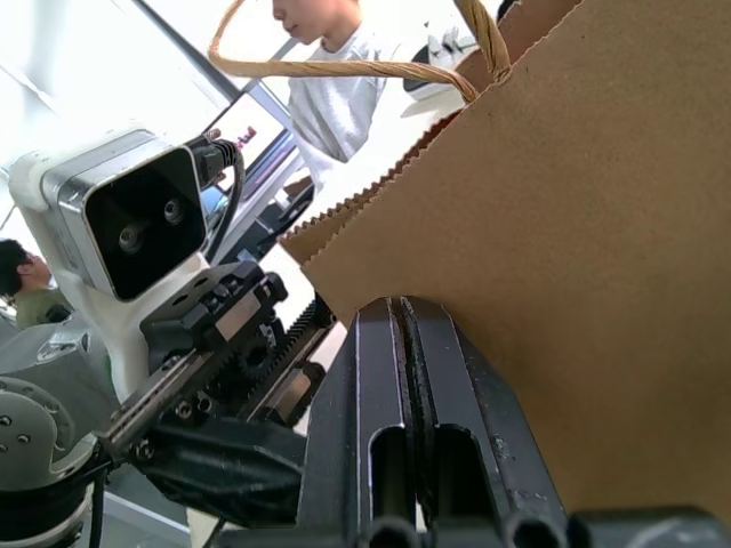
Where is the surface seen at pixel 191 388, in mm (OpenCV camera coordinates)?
(-47, 32, 127)

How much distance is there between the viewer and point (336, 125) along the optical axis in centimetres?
95.6

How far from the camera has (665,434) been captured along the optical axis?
3.50 inches

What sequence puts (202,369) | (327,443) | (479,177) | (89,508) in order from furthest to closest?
(89,508)
(202,369)
(479,177)
(327,443)

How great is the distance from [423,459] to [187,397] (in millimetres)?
87

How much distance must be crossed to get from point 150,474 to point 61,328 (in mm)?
114

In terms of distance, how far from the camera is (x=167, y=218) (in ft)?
0.460

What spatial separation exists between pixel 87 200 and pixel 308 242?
0.060 meters

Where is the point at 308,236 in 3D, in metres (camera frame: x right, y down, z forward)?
(-0.015, -0.011, 0.138)

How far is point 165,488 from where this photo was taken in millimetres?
119

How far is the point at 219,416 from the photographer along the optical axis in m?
0.125

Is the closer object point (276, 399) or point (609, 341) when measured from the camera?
point (609, 341)

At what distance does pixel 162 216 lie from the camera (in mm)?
139

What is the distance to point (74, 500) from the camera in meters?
0.234

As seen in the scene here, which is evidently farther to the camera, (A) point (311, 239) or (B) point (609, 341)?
(A) point (311, 239)

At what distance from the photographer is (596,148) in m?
0.088

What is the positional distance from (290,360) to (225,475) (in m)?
0.053

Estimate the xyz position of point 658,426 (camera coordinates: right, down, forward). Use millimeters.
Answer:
(60, 30, 89)

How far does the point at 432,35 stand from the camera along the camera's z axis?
1.920 ft

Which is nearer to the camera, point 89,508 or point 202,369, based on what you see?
point 202,369

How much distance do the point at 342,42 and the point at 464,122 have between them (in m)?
0.963

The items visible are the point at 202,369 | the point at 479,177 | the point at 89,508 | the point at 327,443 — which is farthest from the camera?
the point at 89,508
